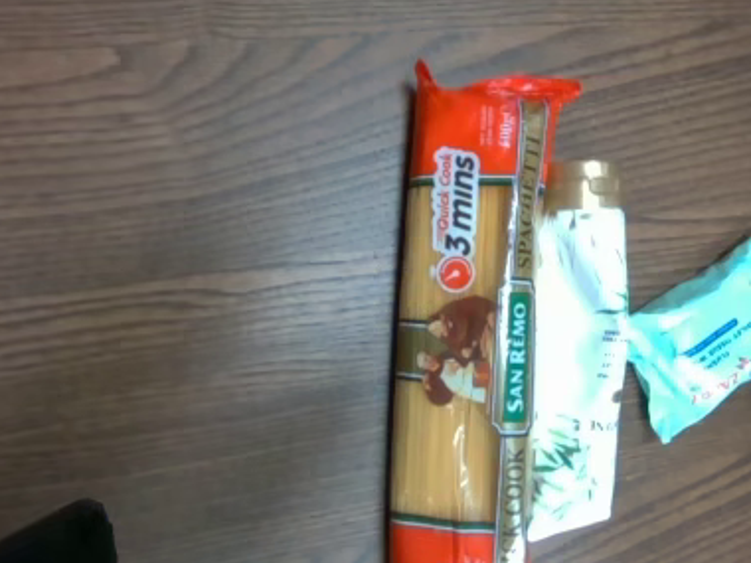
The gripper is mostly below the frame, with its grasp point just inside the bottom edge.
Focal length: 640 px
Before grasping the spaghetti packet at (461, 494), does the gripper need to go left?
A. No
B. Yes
A.
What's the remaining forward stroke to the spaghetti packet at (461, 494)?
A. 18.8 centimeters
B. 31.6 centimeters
A.
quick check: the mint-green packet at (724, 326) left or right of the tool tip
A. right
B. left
A.
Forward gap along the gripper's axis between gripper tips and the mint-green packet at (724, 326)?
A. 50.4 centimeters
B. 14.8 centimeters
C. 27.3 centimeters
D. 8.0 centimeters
C.
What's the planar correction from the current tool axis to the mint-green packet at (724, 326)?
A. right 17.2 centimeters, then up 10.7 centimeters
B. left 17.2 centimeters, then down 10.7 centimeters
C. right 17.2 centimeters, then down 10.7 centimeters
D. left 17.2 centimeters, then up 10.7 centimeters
C.
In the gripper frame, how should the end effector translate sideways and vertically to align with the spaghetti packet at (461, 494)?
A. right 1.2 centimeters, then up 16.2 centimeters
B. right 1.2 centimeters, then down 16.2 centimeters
B.
